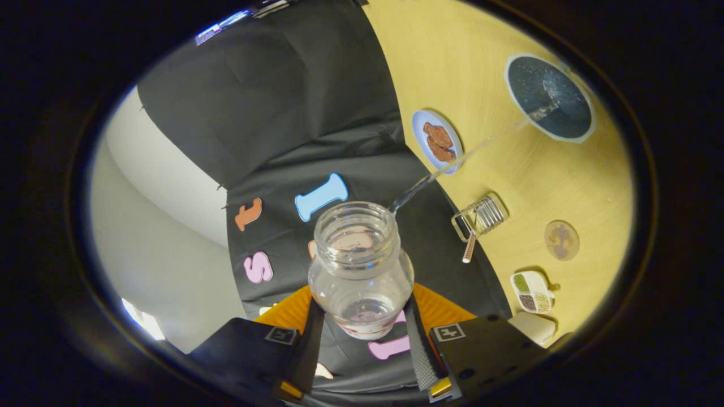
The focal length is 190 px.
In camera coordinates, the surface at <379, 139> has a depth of 1.01 meters.
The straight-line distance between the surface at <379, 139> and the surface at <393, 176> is 0.32 meters.
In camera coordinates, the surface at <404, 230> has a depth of 0.77 meters.
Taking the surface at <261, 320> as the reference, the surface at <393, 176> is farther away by 0.80 meters.
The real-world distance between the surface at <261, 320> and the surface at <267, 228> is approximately 1.14 meters.
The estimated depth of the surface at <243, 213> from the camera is 1.21 meters.
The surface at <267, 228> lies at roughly 1.06 meters from the camera.
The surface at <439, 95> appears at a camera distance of 0.33 meters.
